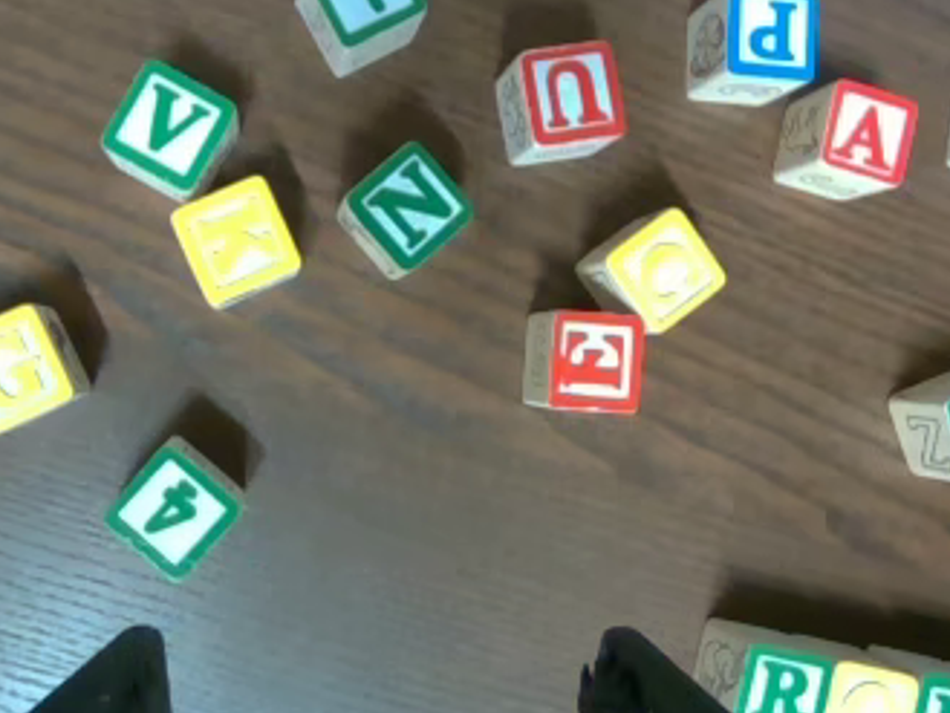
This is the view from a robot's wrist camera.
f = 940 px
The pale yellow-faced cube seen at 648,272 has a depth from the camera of 29 centimeters.
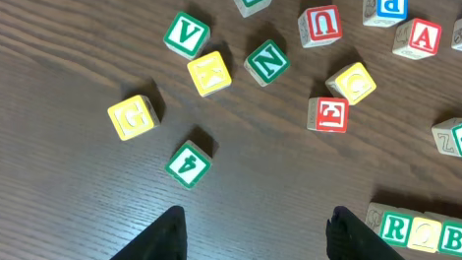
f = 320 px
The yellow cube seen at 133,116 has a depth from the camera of 27 centimeters.
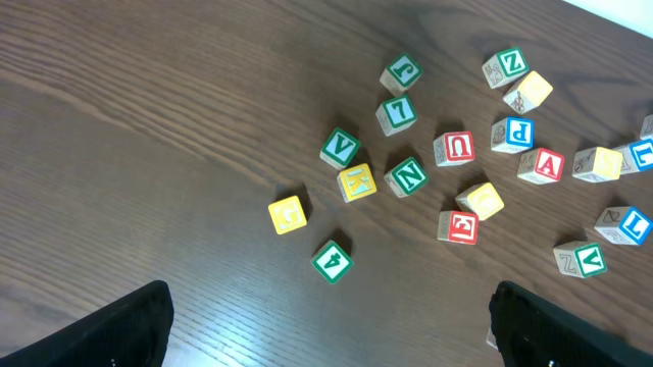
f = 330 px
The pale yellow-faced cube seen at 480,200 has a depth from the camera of 33 centimeters.
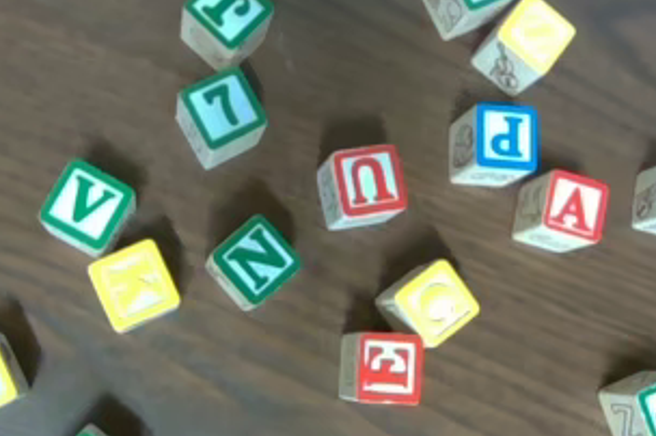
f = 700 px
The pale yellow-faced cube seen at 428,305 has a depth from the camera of 31 centimeters.
